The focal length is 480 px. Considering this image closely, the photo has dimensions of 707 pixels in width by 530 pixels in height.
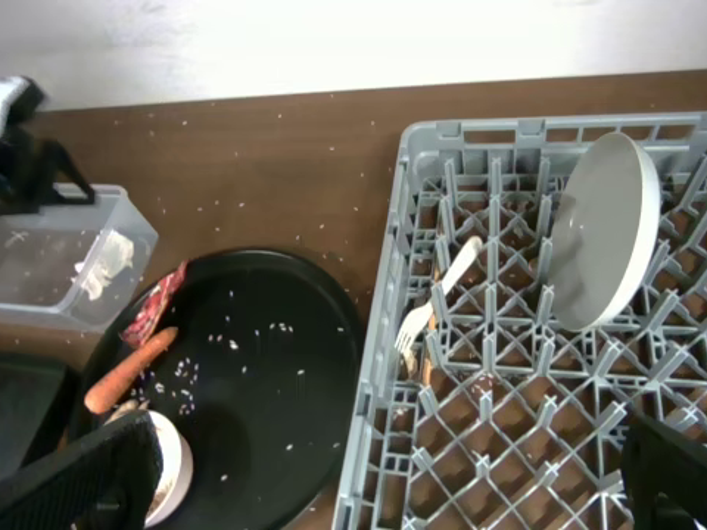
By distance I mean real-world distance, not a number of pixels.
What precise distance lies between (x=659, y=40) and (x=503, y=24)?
0.709 feet

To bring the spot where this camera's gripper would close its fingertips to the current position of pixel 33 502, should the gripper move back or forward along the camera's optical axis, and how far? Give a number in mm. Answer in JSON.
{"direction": "back", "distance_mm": 29}

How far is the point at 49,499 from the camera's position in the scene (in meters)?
0.07

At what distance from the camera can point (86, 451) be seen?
0.08m

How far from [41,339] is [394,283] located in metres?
0.51

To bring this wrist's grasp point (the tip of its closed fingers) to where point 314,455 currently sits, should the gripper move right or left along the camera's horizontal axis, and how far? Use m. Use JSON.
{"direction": "left", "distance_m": 0.045}

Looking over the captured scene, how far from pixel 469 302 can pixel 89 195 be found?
426 mm

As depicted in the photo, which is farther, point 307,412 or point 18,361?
point 18,361

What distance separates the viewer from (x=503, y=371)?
1.597ft

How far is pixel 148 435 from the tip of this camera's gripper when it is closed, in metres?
0.05

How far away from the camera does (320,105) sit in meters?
0.80

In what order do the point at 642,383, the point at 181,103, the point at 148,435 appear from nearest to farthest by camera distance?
the point at 148,435
the point at 642,383
the point at 181,103

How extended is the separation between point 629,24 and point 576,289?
40.6cm

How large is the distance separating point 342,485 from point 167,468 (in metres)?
0.22

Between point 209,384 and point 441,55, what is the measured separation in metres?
0.57

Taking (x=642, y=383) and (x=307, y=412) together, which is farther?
(x=307, y=412)

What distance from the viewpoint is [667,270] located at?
49.9 centimetres

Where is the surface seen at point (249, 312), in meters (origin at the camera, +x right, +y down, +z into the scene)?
(-0.130, 0.061, 0.614)

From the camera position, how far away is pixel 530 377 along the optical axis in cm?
47.6

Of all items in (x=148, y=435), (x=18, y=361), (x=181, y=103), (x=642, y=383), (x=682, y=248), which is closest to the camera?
(x=148, y=435)

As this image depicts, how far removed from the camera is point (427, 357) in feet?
1.68

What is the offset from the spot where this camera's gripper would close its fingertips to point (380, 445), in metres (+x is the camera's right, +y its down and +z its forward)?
(0.022, 0.146, 0.383)

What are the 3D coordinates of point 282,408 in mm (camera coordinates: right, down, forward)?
(-78, 160, 537)

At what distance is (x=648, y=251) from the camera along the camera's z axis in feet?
1.14

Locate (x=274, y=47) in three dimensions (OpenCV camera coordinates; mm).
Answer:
(-124, -345, 765)

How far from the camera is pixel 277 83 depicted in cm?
82.1
